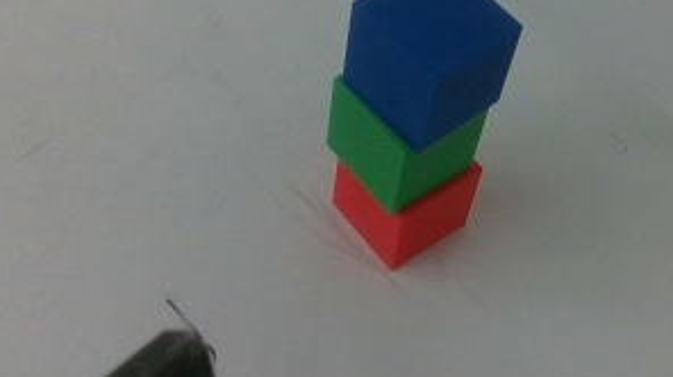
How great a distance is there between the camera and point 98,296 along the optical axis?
0.491 m

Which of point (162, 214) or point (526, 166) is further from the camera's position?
point (526, 166)

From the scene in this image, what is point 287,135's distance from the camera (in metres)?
0.553

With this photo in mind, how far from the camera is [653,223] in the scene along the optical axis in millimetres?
543

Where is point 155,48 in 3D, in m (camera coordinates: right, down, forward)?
(-0.099, -0.077, 0.578)

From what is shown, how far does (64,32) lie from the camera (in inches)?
22.75

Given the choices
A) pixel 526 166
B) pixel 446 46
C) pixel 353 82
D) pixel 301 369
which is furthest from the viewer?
pixel 526 166

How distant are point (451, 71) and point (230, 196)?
0.567ft

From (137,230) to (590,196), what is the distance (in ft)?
0.774

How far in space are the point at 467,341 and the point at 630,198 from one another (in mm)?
132

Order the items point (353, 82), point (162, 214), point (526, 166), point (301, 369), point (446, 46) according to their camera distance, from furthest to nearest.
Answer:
point (526, 166), point (162, 214), point (301, 369), point (353, 82), point (446, 46)

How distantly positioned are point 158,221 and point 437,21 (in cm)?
18.7

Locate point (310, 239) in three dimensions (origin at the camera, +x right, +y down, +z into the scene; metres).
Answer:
(-0.013, 0.025, 0.518)

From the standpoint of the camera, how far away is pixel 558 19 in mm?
623

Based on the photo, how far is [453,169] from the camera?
1.564 feet

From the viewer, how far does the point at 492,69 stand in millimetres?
413

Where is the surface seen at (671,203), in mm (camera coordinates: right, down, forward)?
(184, 9, 552)

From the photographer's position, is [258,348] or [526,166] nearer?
[258,348]

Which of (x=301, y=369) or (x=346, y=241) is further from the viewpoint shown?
(x=346, y=241)

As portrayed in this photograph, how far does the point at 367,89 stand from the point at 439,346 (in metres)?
0.135

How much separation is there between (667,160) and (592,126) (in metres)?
0.047

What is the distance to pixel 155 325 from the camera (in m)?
0.484

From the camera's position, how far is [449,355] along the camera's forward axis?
488 mm
